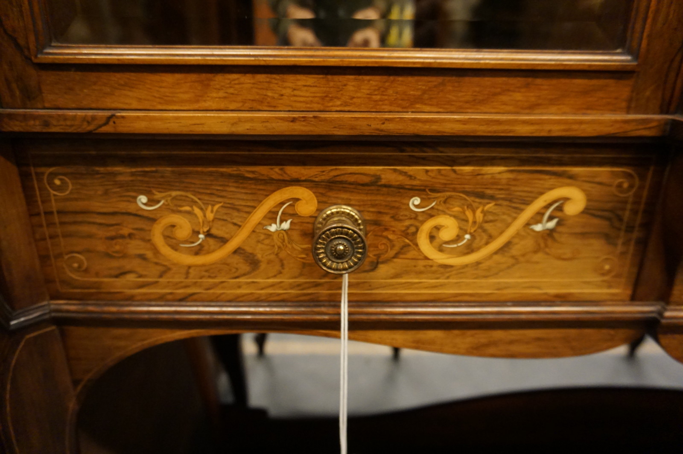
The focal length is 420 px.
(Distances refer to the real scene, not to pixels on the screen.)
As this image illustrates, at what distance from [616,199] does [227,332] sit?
15.1 inches

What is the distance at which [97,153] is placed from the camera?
0.36m

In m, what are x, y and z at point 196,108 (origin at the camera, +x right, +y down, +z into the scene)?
(-0.12, -0.10, 0.35)

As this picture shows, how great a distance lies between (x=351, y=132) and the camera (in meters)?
0.34

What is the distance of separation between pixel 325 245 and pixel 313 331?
0.40ft

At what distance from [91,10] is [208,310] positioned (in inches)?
11.3

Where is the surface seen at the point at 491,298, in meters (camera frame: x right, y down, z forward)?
(0.14, 0.07, 0.41)

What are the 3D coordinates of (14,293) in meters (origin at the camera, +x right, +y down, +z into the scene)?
(-0.30, 0.06, 0.39)

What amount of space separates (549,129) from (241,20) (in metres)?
0.28

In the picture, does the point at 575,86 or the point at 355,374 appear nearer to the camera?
the point at 575,86

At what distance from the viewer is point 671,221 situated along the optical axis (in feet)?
1.21

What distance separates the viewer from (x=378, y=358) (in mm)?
898

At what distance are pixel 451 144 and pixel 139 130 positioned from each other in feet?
0.84

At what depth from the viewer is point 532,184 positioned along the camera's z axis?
37 centimetres

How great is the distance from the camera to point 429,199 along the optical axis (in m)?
0.37

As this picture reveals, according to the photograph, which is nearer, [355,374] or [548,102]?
[548,102]

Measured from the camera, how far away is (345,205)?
374 millimetres

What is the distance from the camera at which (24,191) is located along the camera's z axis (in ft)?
1.22

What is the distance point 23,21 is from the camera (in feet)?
1.08

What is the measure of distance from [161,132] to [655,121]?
40 centimetres
